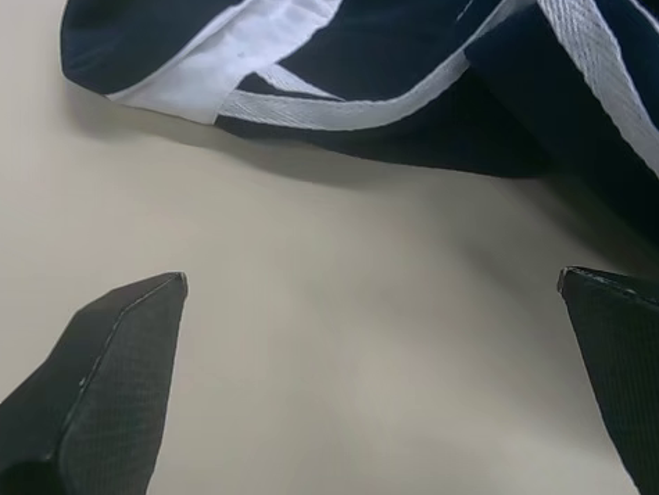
(1) depth of the spot at x=217, y=72
(A) 15.6 cm (B) 22.2 cm
Solution: B
(2) depth of the spot at x=251, y=3
(A) 12.4 cm (B) 24.3 cm
Solution: B
(3) depth of the spot at x=282, y=58
(A) 13.5 cm (B) 22.7 cm (C) 4.8 cm (D) 8.1 cm
Solution: B
(4) depth of the spot at x=353, y=175
(A) 89.2 cm (B) 20.8 cm (C) 33.7 cm (D) 54.9 cm
Solution: B
(5) depth of the spot at x=208, y=31
(A) 14.7 cm (B) 22.7 cm (C) 9.5 cm
Solution: B
(6) depth of the spot at x=371, y=185
(A) 89.8 cm (B) 33.4 cm (C) 20.4 cm (D) 54.8 cm
Solution: C
(7) From where this photo was taken, how far away is the spot at x=459, y=162?
(A) 10.9 cm (B) 3.4 cm (C) 6.1 cm (D) 19.3 cm
Solution: D
